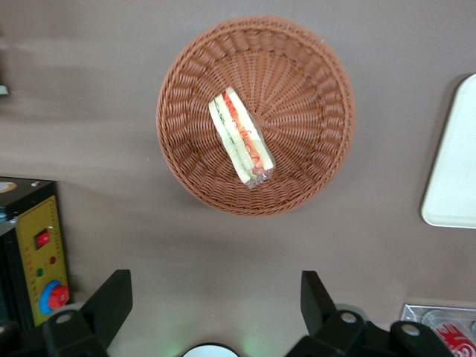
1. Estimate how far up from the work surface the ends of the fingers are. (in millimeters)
~351 millimeters.
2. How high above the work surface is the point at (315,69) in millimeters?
~30 millimeters.
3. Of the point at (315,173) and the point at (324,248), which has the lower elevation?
The point at (324,248).
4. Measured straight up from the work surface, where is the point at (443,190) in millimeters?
~0 millimeters.
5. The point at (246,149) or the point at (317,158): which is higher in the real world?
The point at (246,149).
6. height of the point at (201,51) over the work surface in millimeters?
~47 millimeters.
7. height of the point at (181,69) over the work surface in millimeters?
~55 millimeters.
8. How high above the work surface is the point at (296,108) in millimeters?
~17 millimeters.
